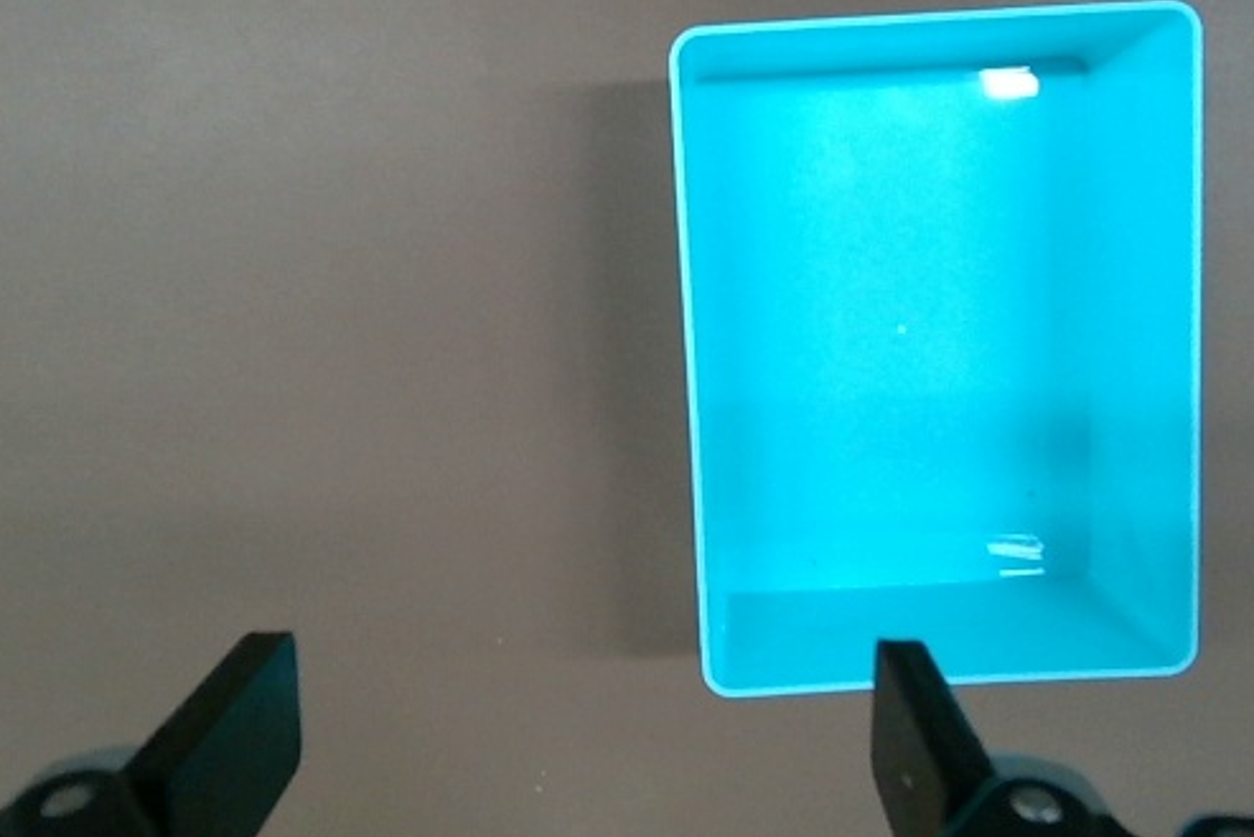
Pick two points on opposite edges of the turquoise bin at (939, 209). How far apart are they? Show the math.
Actual size ≈ 31.0 cm
Edge pixels: (933, 15), (966, 680)
Apparent size = √((966 - 933)² + (680 - 15)²) = 666 px
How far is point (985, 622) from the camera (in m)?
0.514
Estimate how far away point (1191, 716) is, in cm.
57.5
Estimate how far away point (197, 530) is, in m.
0.575
